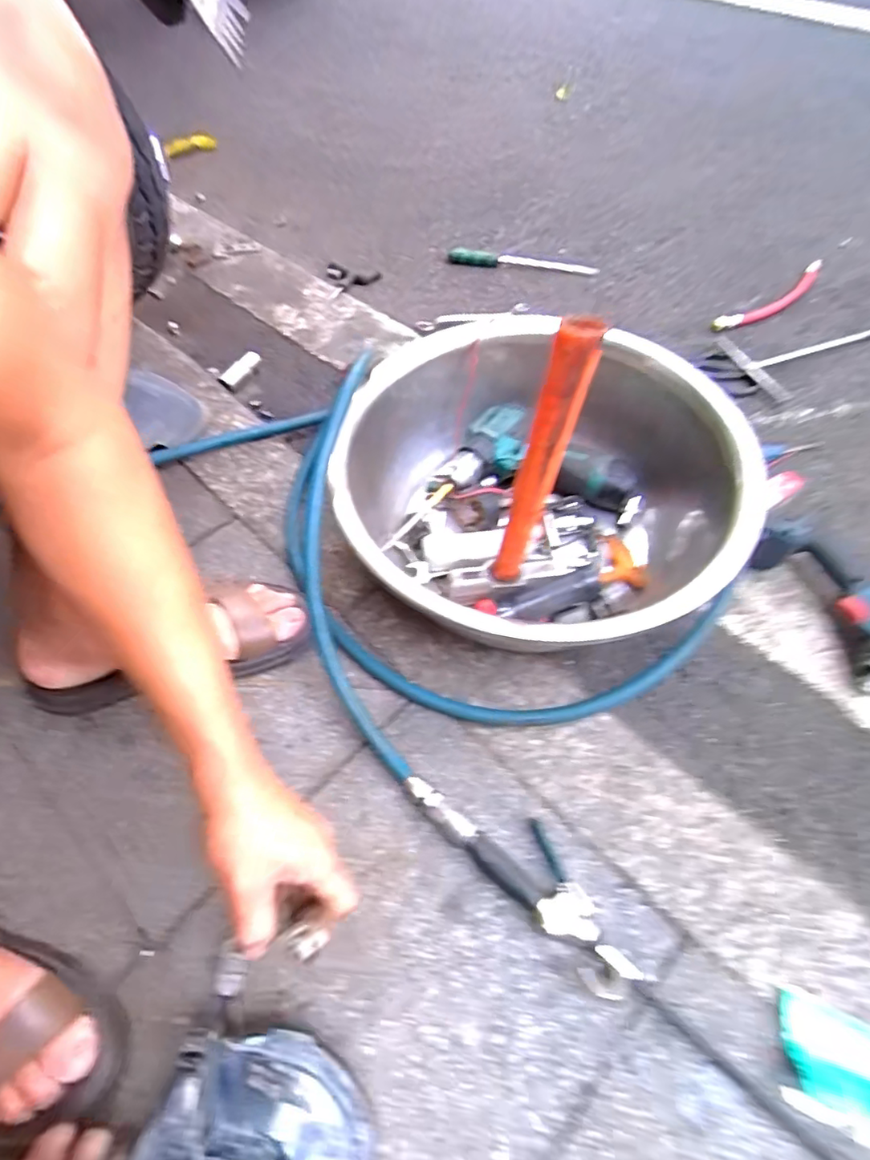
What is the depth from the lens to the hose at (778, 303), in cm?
94.8
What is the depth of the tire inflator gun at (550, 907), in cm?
47.2
